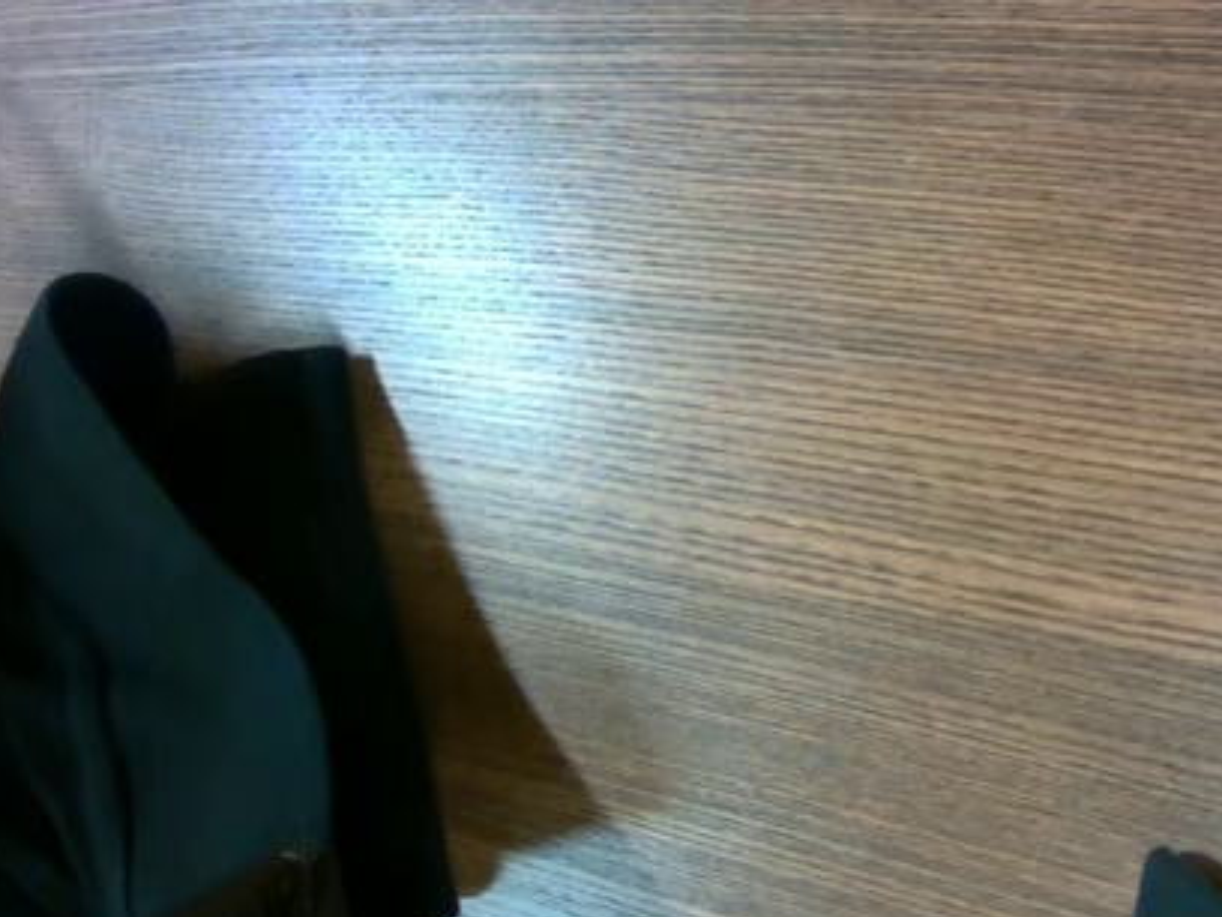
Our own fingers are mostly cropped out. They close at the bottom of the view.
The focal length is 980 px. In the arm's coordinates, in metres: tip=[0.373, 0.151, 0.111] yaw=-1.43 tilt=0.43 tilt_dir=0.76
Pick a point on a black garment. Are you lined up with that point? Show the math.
Black garment: pixel (100, 678)
Going straight down, the gripper lands at: (885, 651)
Gap right in the picture ≈ -0.209 m
Gap up in the picture ≈ -0.019 m
Picture right, in the arm's axes = (cos(yaw), sin(yaw)) = (cos(-1.43), sin(-1.43)) = (0.140, -0.990)
Picture up, in the arm's axes = (-sin(yaw), cos(yaw)) = (0.990, 0.140)
Move = gap right * picture right + gap up * picture up = -0.209 * (0.140, -0.990) + (-0.019) * (0.990, 0.140) = (-0.048, 0.204) m
New position = tip + move = (0.373, 0.151) + (-0.048, 0.204) = (0.325, 0.355) m
Length of the move = sqrt((-0.048)^2 + 0.204^2) = 0.210 m
Lined up (within 0.02 m)? 0.210 >= 0.02, so no
